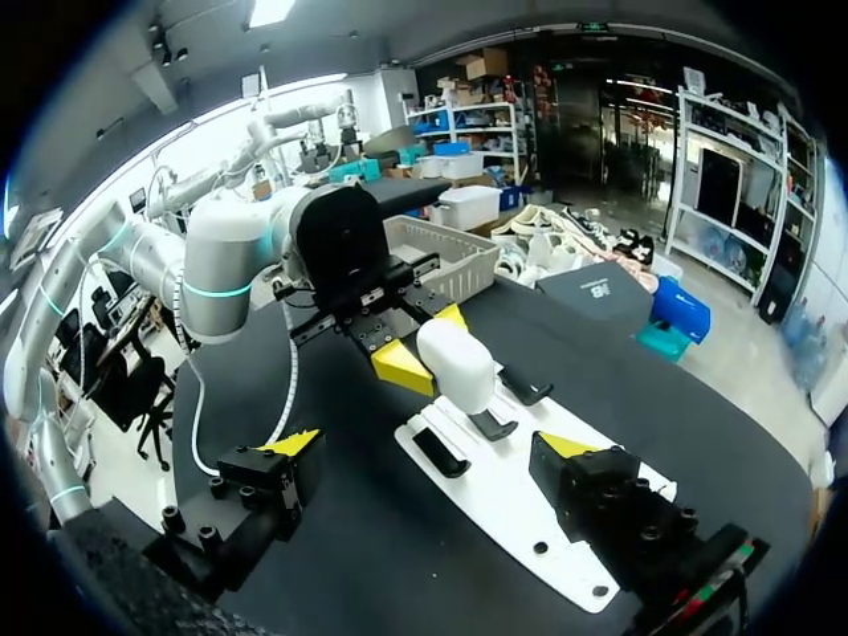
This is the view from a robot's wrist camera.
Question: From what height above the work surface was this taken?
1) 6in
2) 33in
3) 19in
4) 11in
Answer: 4) 11in

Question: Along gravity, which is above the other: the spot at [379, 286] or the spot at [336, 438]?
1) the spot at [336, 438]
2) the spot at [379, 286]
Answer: 2) the spot at [379, 286]

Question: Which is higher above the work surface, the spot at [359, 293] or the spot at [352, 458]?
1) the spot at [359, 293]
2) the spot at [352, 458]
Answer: 1) the spot at [359, 293]

